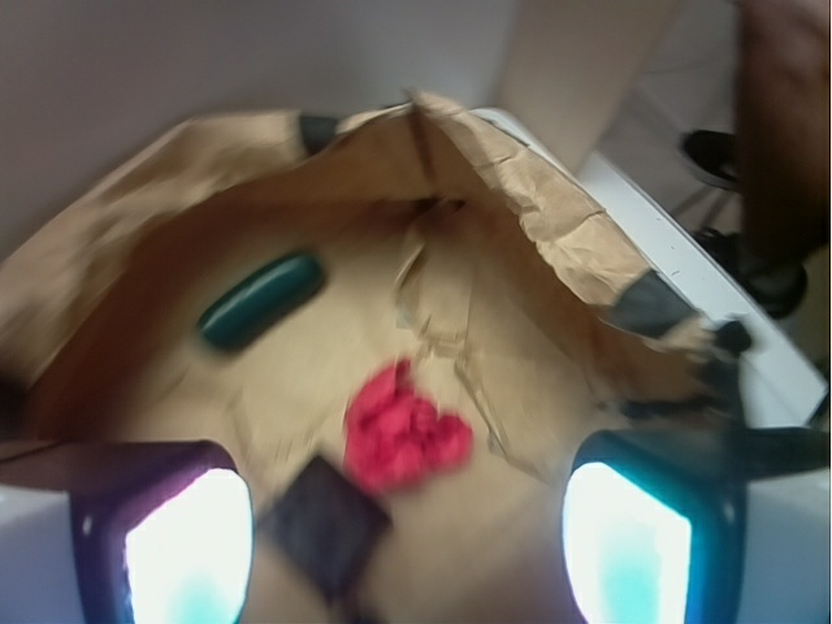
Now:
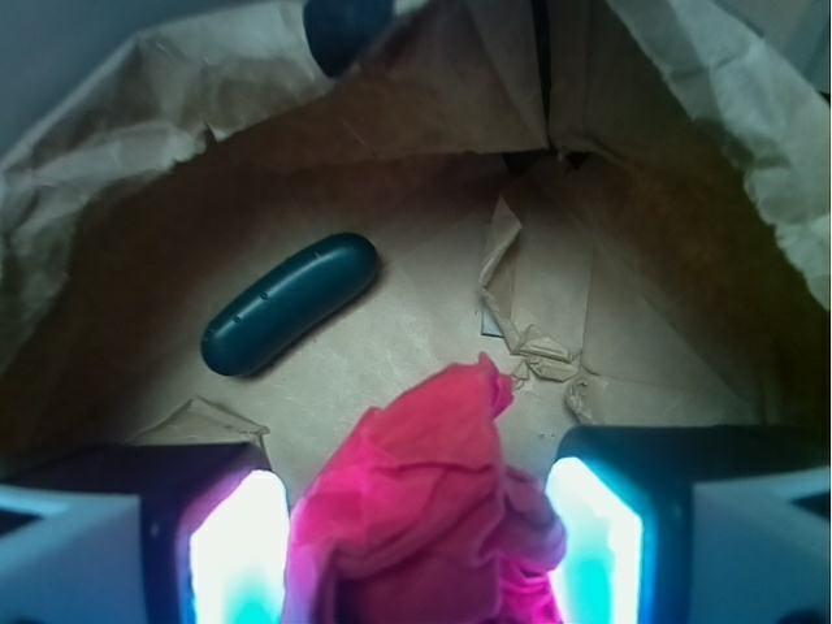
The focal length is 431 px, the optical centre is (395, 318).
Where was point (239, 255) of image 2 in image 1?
[222, 266]
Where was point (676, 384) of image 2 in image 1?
[530, 353]
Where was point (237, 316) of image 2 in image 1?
[223, 310]
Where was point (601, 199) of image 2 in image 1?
[478, 229]
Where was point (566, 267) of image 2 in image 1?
[456, 275]
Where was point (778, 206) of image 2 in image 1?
[535, 231]
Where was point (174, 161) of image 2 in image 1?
[192, 204]
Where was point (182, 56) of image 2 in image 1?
[208, 140]
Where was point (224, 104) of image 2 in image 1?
[231, 169]
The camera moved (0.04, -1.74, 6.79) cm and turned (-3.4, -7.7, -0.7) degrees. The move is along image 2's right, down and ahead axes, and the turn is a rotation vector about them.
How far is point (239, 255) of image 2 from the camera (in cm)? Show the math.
In image 1: (222, 266)
Lens distortion: small
With the camera's turn undone = (222, 266) rotated by (3.4, 7.7, 0.7) degrees = (286, 241)
Parallax in x = 286 - 239 = 47 px
Pixels from centre = 286 - 395 = -109 px
Depth = (focal length * move right - pixels from centre * move ahead) / parallax = (431 * 0.04 - (-109) * 6.79) / 47 = (17.24 - (-740.11)) / 47 = 757.35 / 47 = 16.1 cm
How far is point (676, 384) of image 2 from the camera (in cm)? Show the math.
In image 1: (530, 353)
Lens distortion: too large to triangulate
Depth by eye ≈ 15.2 cm
